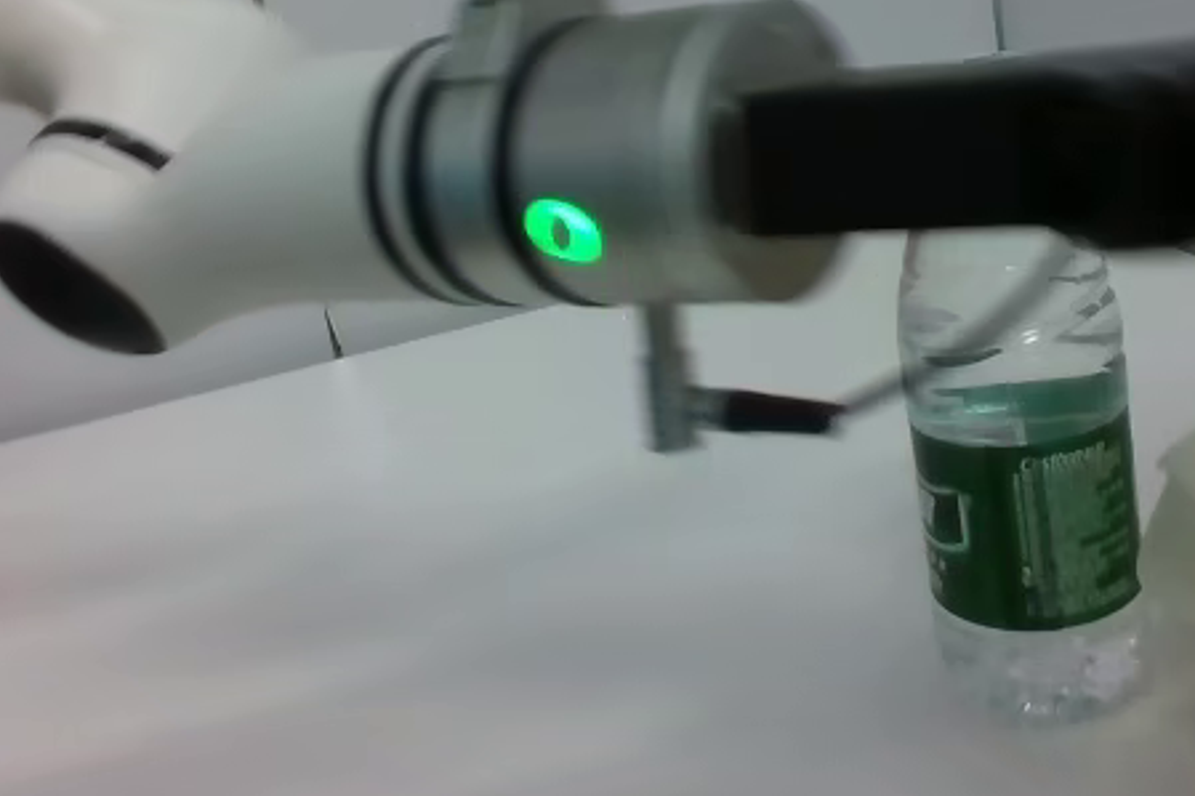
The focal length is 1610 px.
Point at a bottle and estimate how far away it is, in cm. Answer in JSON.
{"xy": [1018, 411], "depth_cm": 41.7}
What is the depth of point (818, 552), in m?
0.554
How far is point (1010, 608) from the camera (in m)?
0.430
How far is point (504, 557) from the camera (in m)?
0.585
